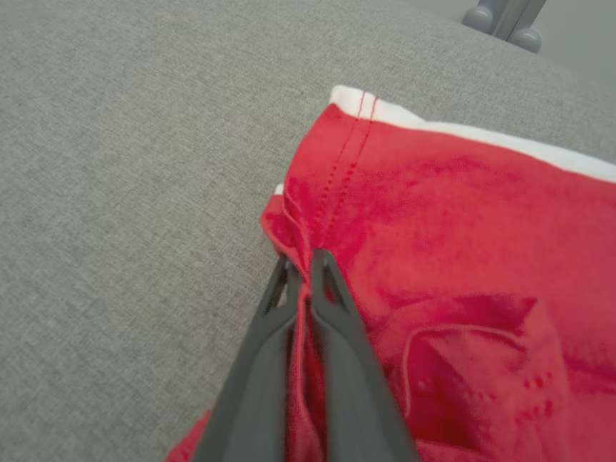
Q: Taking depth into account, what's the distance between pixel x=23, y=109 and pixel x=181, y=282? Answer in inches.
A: 5.2 inches
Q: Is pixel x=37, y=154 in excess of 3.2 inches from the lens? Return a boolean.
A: true
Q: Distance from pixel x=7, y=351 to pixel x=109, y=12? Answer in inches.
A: 8.1 inches
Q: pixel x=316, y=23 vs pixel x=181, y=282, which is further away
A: pixel x=316, y=23
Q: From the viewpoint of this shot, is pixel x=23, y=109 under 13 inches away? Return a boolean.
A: true
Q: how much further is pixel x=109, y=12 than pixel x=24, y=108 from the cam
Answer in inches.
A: 1.7 inches
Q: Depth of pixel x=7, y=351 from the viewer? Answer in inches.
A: 4.6 inches
